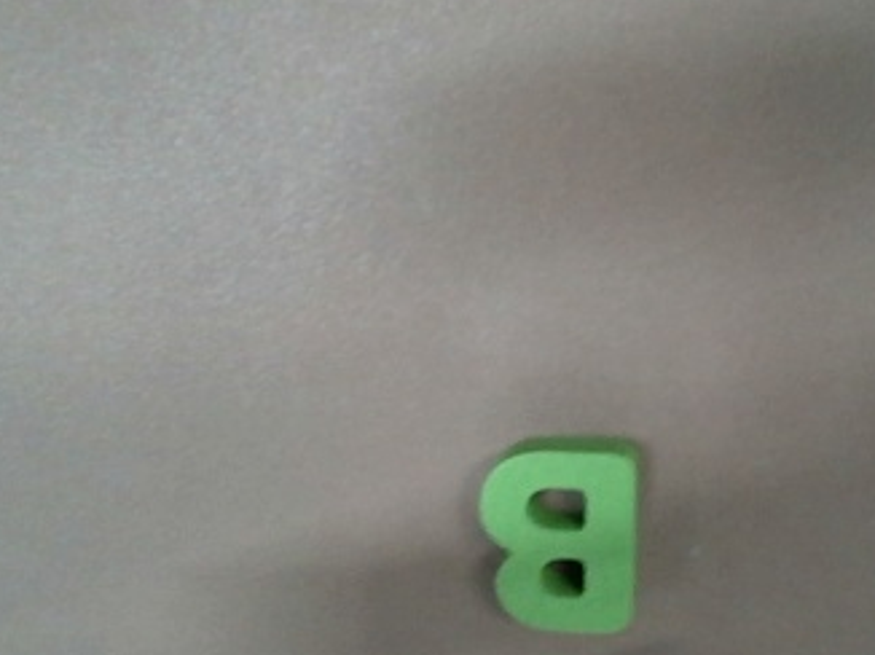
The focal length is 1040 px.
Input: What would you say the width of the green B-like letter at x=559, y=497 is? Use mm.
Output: 24 mm.
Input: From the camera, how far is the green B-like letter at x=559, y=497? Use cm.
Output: 17.4 cm.
